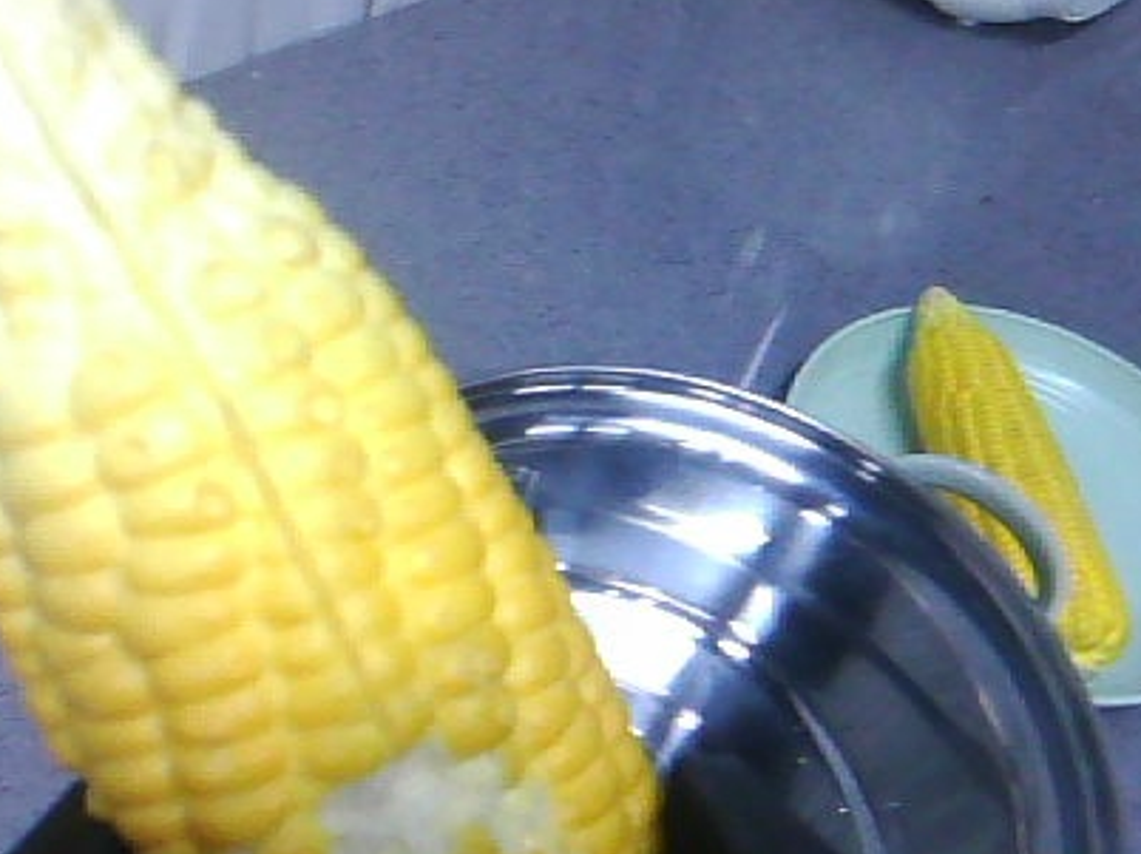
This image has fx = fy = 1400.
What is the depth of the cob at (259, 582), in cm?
10.5
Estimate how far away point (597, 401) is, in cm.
41.8
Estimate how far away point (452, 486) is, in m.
0.10
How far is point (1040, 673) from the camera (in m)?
0.36
